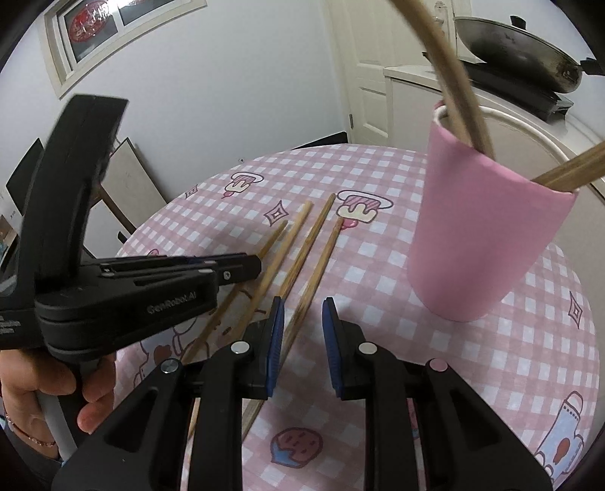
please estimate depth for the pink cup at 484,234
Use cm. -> 7 cm
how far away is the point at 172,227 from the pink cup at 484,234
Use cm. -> 29 cm
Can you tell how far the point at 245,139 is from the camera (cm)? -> 137 cm
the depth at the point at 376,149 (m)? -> 0.27 m
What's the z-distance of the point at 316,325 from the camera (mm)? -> 145 mm
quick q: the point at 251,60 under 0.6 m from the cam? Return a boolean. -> false
